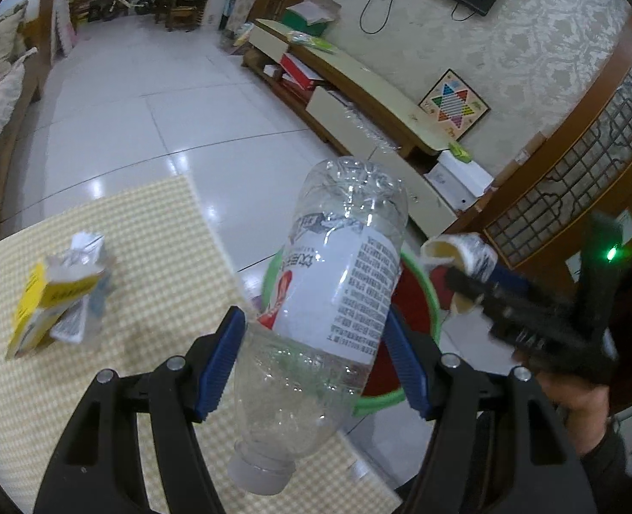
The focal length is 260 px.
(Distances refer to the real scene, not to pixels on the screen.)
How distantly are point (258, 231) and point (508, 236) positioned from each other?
48.51 inches

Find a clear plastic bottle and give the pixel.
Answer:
[329, 316]

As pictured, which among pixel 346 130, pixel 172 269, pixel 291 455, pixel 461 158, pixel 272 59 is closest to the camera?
pixel 291 455

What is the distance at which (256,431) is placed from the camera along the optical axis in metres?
0.09

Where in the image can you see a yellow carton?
[51,304]

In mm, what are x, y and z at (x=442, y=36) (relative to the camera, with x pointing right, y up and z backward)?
(686, 1171, -904)

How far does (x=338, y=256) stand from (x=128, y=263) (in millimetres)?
258

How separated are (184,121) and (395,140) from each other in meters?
1.00

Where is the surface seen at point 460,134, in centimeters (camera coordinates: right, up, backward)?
(76.2, 63.4, -111.7)

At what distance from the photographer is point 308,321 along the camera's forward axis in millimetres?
95

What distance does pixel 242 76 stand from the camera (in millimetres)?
1471

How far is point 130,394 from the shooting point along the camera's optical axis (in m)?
0.06

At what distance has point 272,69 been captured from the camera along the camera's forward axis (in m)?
1.37

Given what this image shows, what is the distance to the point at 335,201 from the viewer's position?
0.11 metres

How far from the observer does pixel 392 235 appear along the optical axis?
0.11 m

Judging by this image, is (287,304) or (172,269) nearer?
(287,304)

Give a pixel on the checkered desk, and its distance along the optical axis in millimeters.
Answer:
(153, 248), 261 millimeters

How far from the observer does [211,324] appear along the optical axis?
9.85 inches

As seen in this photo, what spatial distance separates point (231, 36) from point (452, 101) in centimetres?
190.7

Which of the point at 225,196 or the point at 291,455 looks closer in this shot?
the point at 291,455
